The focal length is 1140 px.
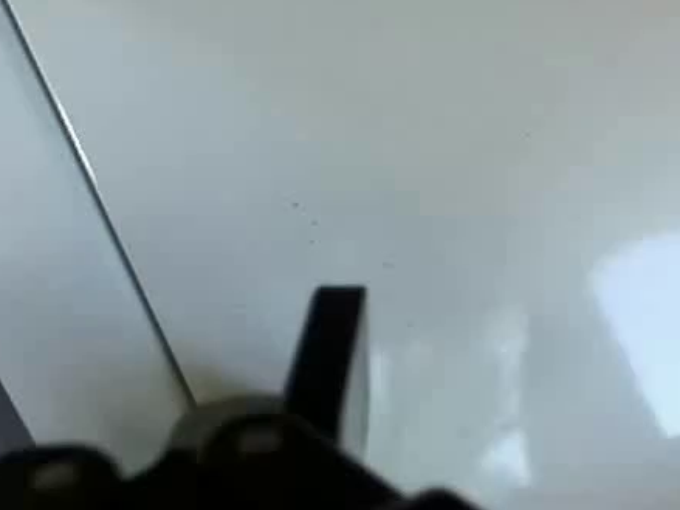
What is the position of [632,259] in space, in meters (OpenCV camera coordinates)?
(0.155, 0.003, 0.587)

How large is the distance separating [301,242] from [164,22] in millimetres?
128

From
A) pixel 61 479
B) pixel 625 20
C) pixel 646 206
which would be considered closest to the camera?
pixel 61 479

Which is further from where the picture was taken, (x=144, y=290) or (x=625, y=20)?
(x=144, y=290)

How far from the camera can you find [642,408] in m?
0.63

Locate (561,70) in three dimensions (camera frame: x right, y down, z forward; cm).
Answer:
(10.9, -9.0, 54.4)

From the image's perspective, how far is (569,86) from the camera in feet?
1.79

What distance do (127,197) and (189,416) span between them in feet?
0.42

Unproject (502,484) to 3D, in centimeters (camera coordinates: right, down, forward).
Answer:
(9.3, 13.0, 64.6)

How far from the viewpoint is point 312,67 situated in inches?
21.42

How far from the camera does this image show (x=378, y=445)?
2.077ft

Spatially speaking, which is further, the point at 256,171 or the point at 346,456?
the point at 256,171

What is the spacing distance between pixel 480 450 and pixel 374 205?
0.16m

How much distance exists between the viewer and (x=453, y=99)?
21.64 inches

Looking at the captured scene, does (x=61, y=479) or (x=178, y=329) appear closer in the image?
(x=61, y=479)

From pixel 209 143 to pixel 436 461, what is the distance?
22.0 cm

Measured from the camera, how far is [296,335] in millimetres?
605

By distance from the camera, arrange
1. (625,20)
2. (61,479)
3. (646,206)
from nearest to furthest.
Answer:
(61,479) < (625,20) < (646,206)

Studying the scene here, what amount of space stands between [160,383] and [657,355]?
26.9 centimetres

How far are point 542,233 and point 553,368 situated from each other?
0.268ft

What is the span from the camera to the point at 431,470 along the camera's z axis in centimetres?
64.1

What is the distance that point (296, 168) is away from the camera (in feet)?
1.85

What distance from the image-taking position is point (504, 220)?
57.7 cm
